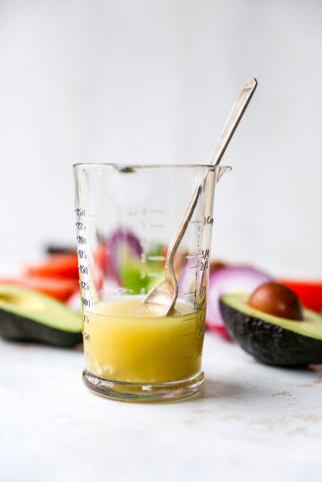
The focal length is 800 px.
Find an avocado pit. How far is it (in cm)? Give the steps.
Position in the image: (277, 301)
Opposite edges: (253, 292), (302, 311)
Span in the image = √((302 - 253)² + (311 - 292)²) = 53 px
Physical span ≈ 3.0 cm
Distance = focal length × physical span / span in the image = 800 × 3.0 / 53 = 45.3 cm
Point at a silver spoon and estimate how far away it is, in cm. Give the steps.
Position in the image: (169, 281)
Opposite edges: (154, 310), (252, 77)
Span in the image = √((252 - 154)² + (310 - 77)²) = 253 px
Physical span ≈ 13.0 cm
Distance = focal length × physical span / span in the image = 800 × 13.0 / 253 = 41.1 cm
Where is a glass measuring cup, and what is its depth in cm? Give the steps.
Position in the image: (137, 266)
Opposite edges: (141, 166), (143, 399)
Span in the image = √((143 - 141)² + (399 - 166)²) = 233 px
Physical span ≈ 11.8 cm
Distance = focal length × physical span / span in the image = 800 × 11.8 / 233 = 40.5 cm
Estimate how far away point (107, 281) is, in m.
0.422
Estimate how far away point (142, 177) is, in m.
0.394
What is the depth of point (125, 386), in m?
0.402
